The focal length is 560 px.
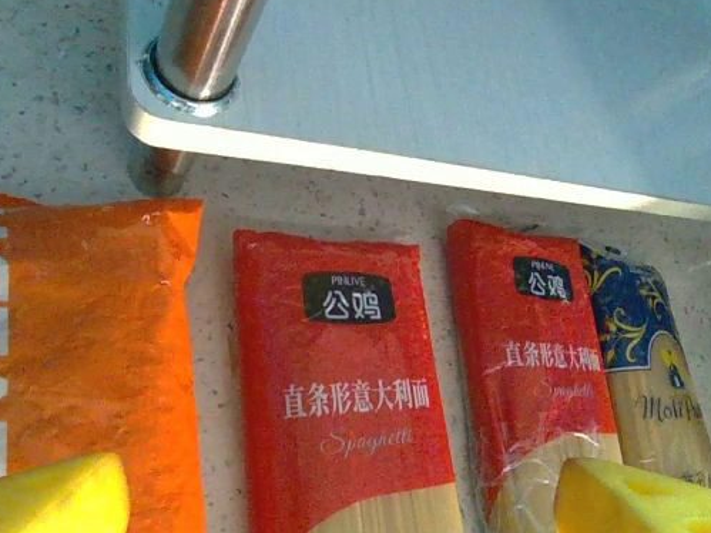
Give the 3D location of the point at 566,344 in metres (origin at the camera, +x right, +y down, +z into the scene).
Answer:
(0.101, 0.037, 0.268)

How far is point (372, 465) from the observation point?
0.655ft

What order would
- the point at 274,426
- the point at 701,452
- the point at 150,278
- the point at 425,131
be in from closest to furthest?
the point at 150,278 → the point at 274,426 → the point at 425,131 → the point at 701,452

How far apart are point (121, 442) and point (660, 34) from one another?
383mm

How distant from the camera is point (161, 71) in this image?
16.9 centimetres

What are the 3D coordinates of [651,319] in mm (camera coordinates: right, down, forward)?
(160, 29, 305)

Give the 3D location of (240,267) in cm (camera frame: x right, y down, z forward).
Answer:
(-4.5, 0.0, 21.5)

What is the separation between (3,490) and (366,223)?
0.707 ft

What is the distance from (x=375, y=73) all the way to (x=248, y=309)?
4.10 inches

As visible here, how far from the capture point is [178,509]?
0.499 feet

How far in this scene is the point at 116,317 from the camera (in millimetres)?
158

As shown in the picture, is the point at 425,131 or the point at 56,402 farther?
the point at 425,131

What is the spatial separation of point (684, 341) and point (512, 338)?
0.605ft

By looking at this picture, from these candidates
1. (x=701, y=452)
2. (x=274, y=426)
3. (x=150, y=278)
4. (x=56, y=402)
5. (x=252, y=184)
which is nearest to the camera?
(x=56, y=402)

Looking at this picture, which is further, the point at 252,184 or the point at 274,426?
the point at 252,184

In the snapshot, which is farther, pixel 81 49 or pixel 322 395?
pixel 81 49

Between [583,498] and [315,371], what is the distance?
129 millimetres

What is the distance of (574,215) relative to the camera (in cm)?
35.9

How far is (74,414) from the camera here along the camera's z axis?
0.139 m

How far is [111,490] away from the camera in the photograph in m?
0.086

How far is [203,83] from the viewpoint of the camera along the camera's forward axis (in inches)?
6.60

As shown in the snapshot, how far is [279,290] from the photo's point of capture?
210mm

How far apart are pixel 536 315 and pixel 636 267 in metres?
0.095
